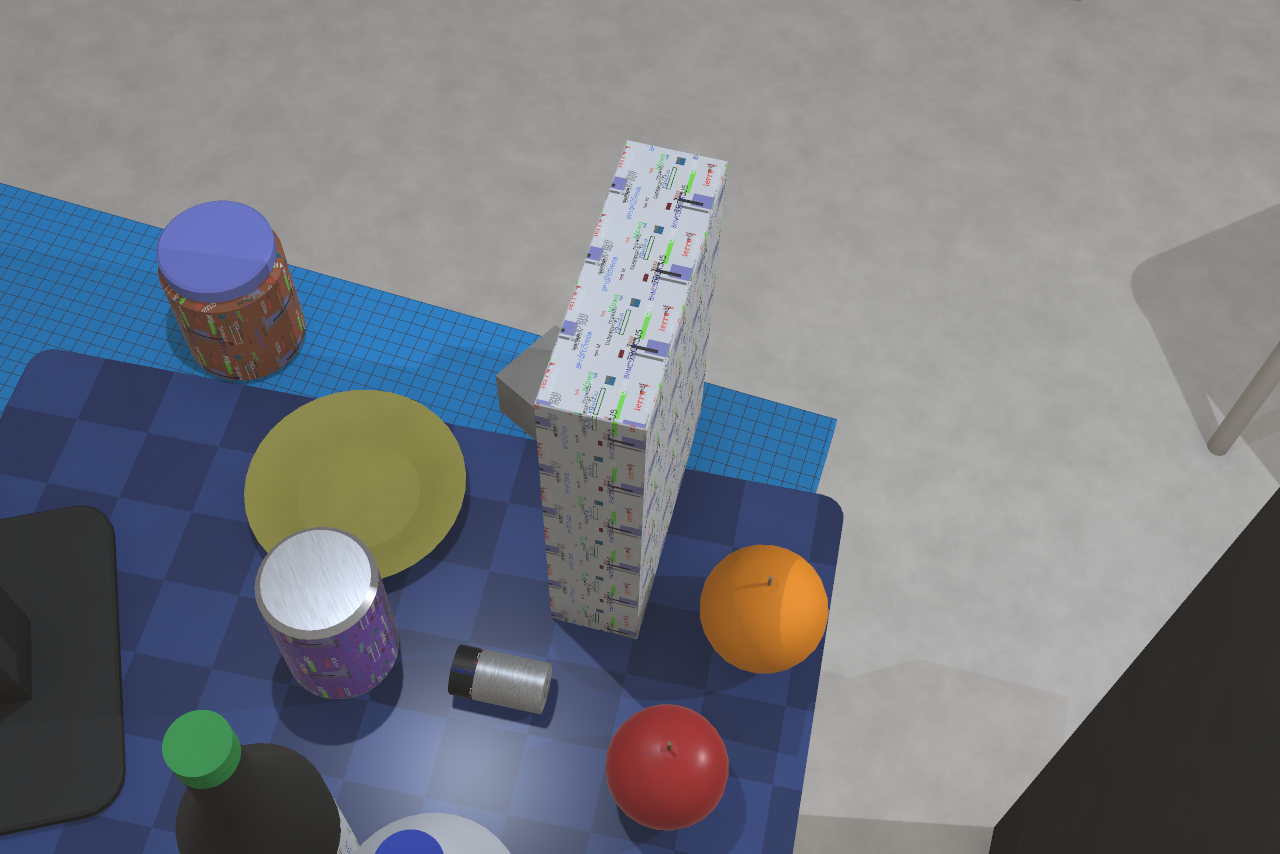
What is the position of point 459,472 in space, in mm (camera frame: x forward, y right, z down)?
(1023, -126, 32)

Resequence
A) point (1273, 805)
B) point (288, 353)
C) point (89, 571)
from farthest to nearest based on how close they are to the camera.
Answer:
point (288, 353), point (89, 571), point (1273, 805)

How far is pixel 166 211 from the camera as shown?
2.160 meters

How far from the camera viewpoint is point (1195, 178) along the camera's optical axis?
223.1 cm

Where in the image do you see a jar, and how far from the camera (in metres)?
[230,290], 0.987 metres

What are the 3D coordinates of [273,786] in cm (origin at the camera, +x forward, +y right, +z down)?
(69.5, -17.4, 17.0)

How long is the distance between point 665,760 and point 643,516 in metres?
0.153

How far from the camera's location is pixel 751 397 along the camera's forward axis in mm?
1081

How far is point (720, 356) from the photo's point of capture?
2050mm

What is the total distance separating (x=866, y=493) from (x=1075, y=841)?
0.716 meters

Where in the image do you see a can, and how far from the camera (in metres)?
(328, 612), 0.870 metres

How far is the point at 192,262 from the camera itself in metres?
0.995

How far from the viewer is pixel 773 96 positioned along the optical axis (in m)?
2.298

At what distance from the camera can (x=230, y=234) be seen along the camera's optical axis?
100.7 cm

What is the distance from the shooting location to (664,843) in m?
0.915

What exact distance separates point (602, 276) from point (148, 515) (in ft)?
1.384

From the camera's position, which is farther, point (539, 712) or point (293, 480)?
point (293, 480)

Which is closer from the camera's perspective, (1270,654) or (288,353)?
(1270,654)

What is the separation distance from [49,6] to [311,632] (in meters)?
1.862
